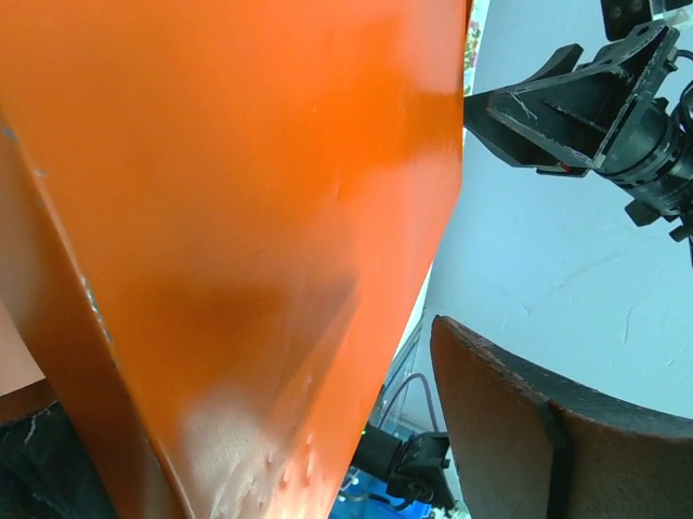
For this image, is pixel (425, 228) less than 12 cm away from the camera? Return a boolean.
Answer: false
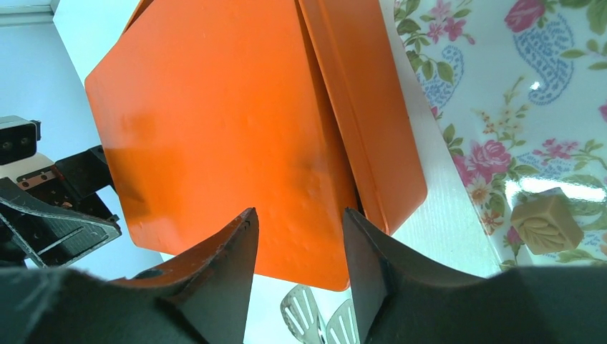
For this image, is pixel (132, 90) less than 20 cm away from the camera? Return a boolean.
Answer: false
